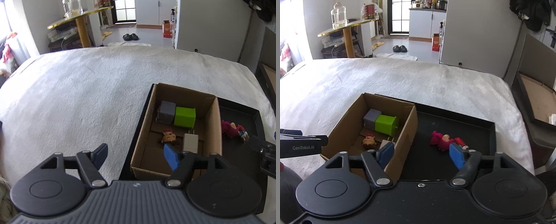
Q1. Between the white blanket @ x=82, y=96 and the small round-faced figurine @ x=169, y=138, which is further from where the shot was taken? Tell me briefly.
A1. the white blanket

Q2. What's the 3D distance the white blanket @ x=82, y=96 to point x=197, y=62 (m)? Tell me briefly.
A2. I get 0.527 m.

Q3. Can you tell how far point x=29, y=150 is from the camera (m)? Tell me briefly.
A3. Maybe 0.299 m.

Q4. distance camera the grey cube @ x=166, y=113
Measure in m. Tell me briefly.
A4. About 0.287 m from the camera.

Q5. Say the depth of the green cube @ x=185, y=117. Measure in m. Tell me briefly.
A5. Its depth is about 0.275 m.

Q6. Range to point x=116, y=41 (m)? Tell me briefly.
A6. Roughly 1.811 m from the viewpoint.

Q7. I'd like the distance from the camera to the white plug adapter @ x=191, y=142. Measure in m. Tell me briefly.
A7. Approximately 0.264 m.

